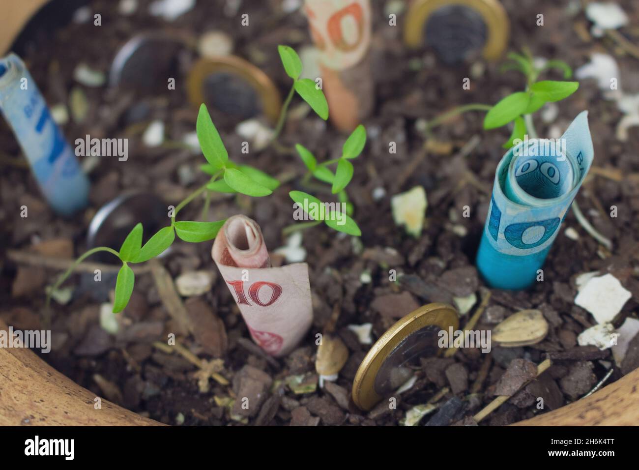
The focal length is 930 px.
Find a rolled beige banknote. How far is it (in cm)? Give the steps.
Position in the image: (263, 286)
Edges: (226, 221), (296, 344)
Size in pixels = √((296 − 226)² + (344 − 221)²) = 142 px
Real size ≈ 2.8 cm
Distance = focal length × real size ÷ size in pixels = 930 × 2.8 ÷ 142 = 18.3 cm
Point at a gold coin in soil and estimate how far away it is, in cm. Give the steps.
Position in the image: (400, 353)
Edges: (353, 401), (447, 304)
Size in pixels = √((447 − 353)² + (401 − 304)²) = 135 px
Real size ≈ 2.7 cm
Distance = focal length × real size ÷ size in pixels = 930 × 2.7 ÷ 135 = 18.6 cm
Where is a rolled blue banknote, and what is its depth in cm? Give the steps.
Position in the image: (532, 204)
Edges: (492, 286), (583, 111)
Size in pixels = √((583 − 492)² + (286 − 111)²) = 197 px
Real size ≈ 3.9 cm
Distance = focal length × real size ÷ size in pixels = 930 × 3.9 ÷ 197 = 18.4 cm
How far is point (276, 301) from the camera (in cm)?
18.7
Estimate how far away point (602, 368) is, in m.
0.195
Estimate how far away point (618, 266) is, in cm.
20.5
